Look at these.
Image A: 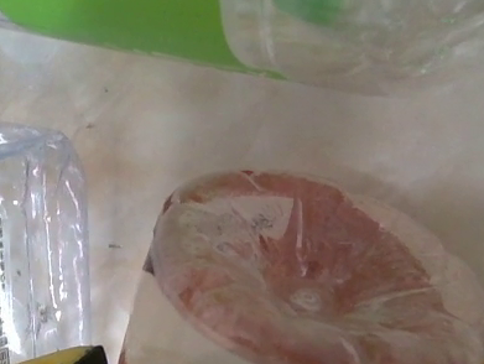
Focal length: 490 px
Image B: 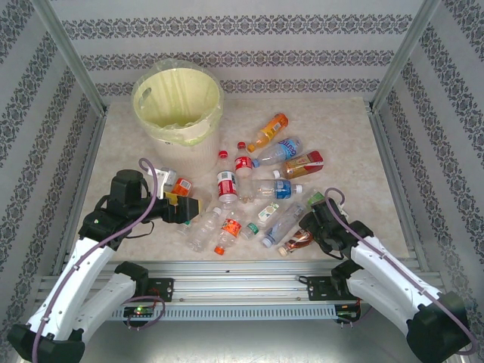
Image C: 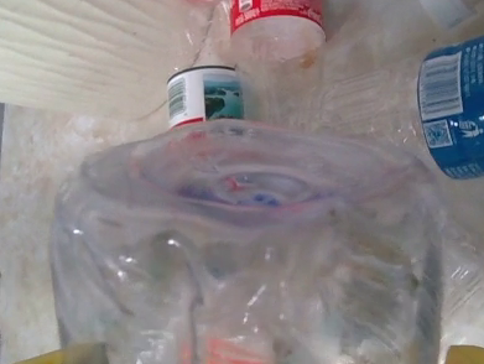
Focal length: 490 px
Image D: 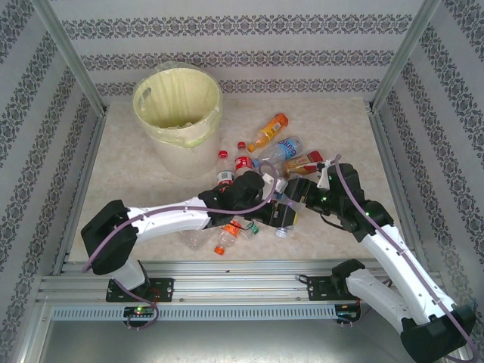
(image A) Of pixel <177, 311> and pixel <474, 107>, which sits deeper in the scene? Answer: Pixel <474, 107>
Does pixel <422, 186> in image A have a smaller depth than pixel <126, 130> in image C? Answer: Yes
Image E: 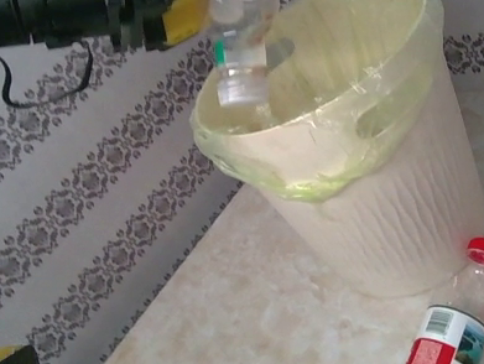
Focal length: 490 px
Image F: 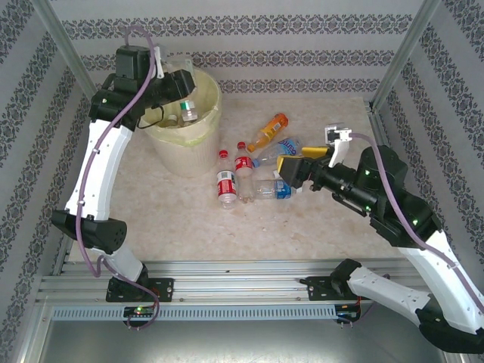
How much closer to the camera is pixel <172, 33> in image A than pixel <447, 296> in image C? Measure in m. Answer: 0.192m
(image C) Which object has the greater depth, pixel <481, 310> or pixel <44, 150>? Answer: Pixel <44, 150>
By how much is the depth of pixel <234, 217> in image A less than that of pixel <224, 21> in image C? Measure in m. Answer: 0.336m
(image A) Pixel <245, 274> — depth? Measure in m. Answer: 0.066m
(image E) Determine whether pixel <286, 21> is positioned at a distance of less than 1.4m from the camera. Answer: Yes
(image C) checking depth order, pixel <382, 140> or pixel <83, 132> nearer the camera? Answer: Pixel <382, 140>
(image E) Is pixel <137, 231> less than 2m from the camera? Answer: Yes
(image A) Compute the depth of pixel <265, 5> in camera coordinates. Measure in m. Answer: 0.056m
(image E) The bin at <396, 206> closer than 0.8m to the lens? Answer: Yes
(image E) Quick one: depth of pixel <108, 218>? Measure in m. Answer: 0.852m
